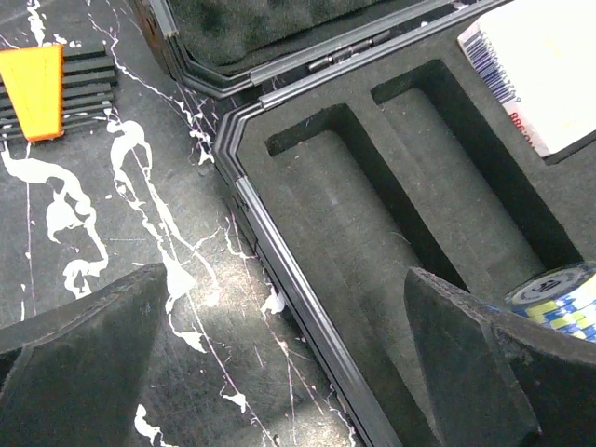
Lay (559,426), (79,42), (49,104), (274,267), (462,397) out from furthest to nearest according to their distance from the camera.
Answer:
1. (79,42)
2. (49,104)
3. (274,267)
4. (462,397)
5. (559,426)

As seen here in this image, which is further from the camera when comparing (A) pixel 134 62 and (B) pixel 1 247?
(A) pixel 134 62

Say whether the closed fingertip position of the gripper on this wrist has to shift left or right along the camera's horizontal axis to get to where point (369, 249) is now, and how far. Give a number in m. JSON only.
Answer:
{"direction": "right", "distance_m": 0.036}

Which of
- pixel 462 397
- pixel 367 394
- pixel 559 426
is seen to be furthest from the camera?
pixel 367 394

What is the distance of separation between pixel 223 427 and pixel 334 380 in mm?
55

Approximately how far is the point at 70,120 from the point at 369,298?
16.6 centimetres

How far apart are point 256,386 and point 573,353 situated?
139 mm

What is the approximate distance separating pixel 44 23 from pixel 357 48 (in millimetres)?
168

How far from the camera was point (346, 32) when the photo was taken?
7.11 inches

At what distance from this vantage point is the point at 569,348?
75 millimetres

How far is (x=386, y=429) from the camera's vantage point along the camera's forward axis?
0.136 metres

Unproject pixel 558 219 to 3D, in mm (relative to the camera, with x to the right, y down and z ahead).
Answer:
(108, -2, 167)

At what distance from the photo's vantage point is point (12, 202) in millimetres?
185

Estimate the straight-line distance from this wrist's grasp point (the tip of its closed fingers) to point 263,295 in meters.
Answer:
0.048

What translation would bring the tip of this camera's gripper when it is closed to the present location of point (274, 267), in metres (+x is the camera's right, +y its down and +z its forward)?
(-0.005, -0.001, 0.017)

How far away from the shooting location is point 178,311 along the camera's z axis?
0.607 feet

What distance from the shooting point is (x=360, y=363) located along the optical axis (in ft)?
0.460

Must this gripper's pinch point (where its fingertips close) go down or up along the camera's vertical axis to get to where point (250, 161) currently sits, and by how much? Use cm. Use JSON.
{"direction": "up", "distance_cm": 4.3}

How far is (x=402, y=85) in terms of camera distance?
18.6cm

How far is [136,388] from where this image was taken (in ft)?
0.403

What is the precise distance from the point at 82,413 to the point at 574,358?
100 mm

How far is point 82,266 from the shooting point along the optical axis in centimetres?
18.3

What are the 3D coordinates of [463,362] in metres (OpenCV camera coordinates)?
(0.042, 0.035, 0.102)

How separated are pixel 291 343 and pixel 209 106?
0.129 metres

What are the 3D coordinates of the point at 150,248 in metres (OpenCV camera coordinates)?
(-0.070, 0.012, 0.190)

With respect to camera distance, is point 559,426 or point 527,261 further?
point 527,261

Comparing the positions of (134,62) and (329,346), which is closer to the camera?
(329,346)
